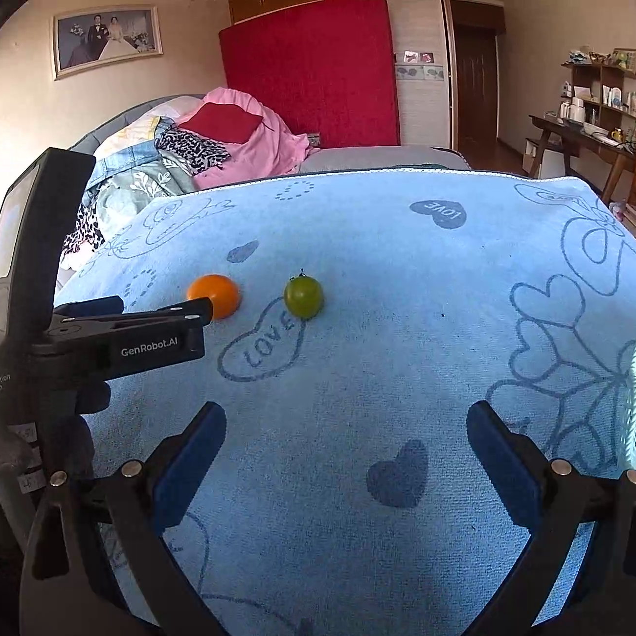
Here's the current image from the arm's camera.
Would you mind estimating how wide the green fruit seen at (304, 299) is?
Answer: 2.9 cm
